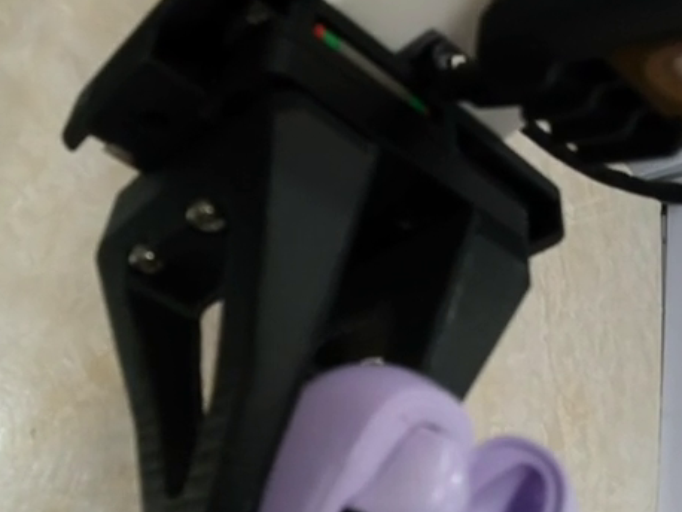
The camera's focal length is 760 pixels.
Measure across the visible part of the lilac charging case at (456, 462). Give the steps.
Actual span ~ 4.0 cm
Edges: (276, 462), (556, 462)
Span in the image = 556 - 276 = 280 px
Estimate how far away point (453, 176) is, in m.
0.140
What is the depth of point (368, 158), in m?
0.126
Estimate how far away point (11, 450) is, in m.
0.314
